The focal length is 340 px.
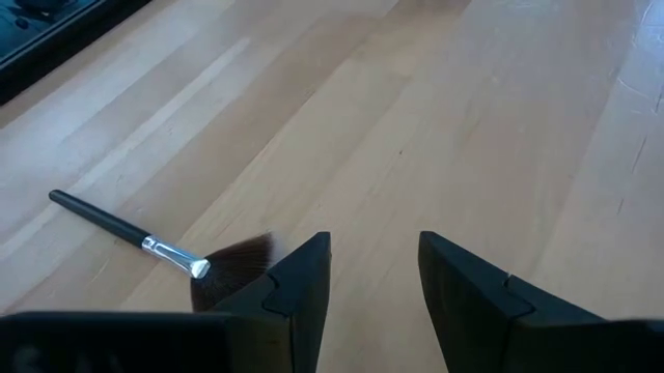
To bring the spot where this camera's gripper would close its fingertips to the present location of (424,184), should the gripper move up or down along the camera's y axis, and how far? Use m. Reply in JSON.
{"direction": "up", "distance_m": 0.021}

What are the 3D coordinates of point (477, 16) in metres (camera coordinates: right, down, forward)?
(0.094, -0.115, 0.220)

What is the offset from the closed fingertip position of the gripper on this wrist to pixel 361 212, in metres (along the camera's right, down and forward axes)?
(0.002, -0.009, 0.044)

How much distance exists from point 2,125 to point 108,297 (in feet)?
0.66

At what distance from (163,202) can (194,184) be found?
0.02m

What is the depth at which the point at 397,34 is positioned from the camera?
22.4 cm

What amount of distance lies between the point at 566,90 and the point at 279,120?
0.15m

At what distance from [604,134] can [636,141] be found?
12 mm

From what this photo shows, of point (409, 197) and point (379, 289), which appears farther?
point (409, 197)

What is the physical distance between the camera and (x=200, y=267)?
0.15 meters

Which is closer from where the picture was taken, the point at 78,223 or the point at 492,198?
the point at 492,198

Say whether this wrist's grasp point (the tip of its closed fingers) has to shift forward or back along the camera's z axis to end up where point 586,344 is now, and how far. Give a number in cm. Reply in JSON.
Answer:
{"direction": "back", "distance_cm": 6.5}

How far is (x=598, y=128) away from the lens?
155mm

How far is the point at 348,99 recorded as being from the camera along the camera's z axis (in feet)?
0.65

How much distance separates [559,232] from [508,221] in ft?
0.06

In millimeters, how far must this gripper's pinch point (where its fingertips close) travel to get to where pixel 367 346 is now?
40

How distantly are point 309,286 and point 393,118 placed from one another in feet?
0.42

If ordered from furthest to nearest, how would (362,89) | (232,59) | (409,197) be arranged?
(232,59) > (362,89) > (409,197)

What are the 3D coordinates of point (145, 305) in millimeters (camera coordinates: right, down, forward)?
(-83, 51, 147)

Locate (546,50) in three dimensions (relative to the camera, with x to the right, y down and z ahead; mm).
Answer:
(121, -80, 190)

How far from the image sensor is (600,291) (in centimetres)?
11.8

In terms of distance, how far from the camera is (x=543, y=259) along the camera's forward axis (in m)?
0.13

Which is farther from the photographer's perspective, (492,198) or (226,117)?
(226,117)

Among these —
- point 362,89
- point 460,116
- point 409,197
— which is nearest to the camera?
point 409,197

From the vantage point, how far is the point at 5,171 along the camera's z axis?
0.716 ft

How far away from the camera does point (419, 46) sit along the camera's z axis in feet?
0.70

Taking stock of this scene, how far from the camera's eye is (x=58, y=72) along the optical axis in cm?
28.3
